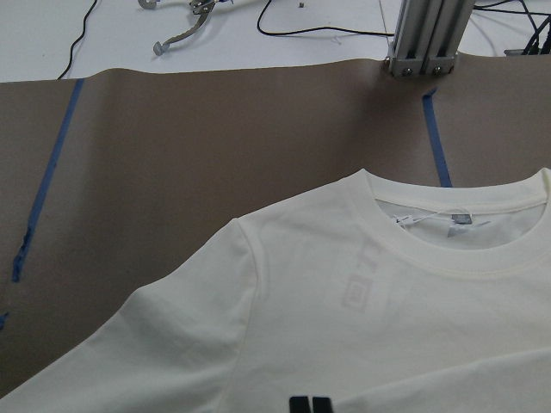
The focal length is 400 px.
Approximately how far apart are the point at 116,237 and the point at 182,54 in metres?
0.393

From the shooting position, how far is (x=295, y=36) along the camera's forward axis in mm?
654

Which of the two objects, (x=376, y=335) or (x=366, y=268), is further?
(x=366, y=268)

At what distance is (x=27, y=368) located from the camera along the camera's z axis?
31.8 centimetres

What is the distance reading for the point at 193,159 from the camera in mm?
411

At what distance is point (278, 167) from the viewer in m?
0.398

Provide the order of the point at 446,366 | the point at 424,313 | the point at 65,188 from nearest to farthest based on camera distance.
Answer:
the point at 446,366 → the point at 424,313 → the point at 65,188

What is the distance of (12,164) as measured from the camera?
16.75 inches

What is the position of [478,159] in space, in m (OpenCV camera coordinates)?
(0.195, -0.044, 0.385)

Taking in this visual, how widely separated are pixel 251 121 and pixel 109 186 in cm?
16.1

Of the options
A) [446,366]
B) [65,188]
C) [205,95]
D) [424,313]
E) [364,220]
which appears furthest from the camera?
[205,95]

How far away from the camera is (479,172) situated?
378 mm

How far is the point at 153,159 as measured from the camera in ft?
1.361

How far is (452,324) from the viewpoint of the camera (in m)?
0.310

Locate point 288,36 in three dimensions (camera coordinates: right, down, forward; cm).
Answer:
(2.0, -27.8, 65.5)

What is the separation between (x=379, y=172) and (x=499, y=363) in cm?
18.8

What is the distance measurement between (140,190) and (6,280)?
142 millimetres

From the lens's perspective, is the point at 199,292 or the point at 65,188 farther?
the point at 65,188

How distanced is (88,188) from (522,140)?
0.436 metres

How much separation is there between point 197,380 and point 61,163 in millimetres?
271

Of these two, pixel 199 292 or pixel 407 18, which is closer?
pixel 199 292

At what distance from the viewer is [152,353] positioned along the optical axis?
0.317 m

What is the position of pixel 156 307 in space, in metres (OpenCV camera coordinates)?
(-0.101, 0.086, 0.335)
